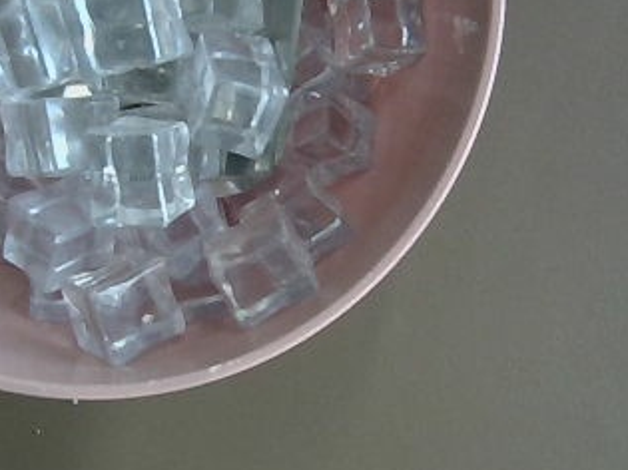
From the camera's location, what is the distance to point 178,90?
0.232 m

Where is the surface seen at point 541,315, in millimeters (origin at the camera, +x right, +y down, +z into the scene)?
(78, 28, 322)

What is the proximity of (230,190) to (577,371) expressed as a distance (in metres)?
0.147

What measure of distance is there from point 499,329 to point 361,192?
8.6 cm

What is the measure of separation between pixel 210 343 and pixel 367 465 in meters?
0.108

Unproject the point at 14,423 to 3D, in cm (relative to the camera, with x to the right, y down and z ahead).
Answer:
(-10.3, 6.5, 30.9)

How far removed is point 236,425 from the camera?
0.315 m

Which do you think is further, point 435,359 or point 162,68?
point 435,359

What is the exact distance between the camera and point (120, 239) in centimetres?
24.2

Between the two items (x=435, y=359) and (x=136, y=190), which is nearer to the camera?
(x=136, y=190)

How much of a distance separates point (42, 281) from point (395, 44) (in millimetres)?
118

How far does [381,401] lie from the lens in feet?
1.044

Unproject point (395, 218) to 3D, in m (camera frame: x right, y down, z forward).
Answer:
(0.021, -0.004, 0.235)

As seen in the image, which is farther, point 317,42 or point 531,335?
point 531,335

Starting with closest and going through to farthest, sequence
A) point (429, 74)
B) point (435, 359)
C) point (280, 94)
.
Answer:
point (280, 94) → point (429, 74) → point (435, 359)

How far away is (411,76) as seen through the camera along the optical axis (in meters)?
0.269

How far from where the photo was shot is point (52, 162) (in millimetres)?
232

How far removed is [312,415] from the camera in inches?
12.46

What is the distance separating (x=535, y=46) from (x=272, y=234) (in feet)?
0.438

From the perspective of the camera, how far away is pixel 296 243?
0.793 ft

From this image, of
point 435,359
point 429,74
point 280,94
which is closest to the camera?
point 280,94

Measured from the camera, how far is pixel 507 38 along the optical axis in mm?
321

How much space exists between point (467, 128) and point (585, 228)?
116 millimetres
